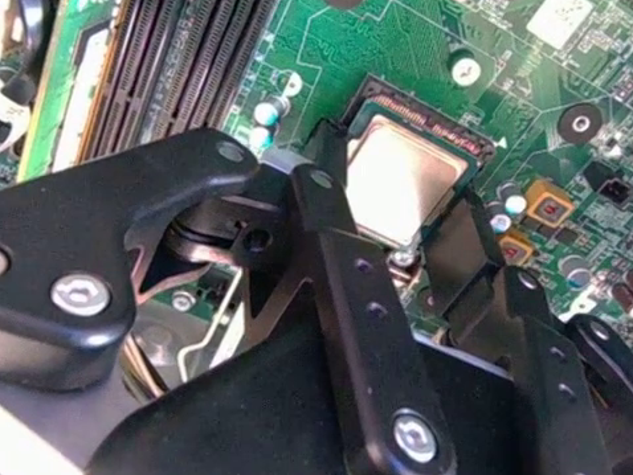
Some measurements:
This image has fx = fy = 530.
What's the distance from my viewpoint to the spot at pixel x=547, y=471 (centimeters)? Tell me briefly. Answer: It's 6.9 centimeters away.
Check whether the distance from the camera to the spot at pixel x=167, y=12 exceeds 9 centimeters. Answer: Yes
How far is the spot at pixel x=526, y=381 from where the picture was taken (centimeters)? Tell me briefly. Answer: 8.6 centimeters, roughly.
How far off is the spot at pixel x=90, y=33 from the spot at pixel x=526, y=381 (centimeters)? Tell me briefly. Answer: Straight line: 11.3 centimeters.
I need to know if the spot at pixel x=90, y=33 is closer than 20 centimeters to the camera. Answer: Yes
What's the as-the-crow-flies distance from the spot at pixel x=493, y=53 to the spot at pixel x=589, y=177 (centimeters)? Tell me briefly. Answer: roughly 4.7 centimeters
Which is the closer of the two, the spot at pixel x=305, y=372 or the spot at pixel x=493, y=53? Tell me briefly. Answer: The nearer one is the spot at pixel x=305, y=372.
